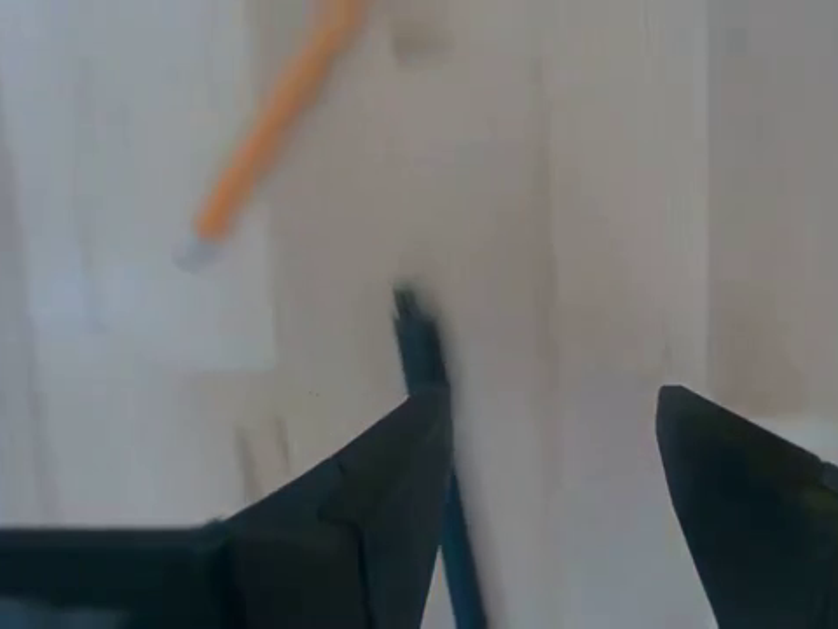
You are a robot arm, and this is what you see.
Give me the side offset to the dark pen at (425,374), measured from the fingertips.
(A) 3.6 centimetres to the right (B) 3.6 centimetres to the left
(B)
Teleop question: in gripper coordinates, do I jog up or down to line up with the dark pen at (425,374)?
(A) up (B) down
(B)
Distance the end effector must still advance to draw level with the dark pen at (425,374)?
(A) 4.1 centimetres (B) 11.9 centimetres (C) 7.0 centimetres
(C)
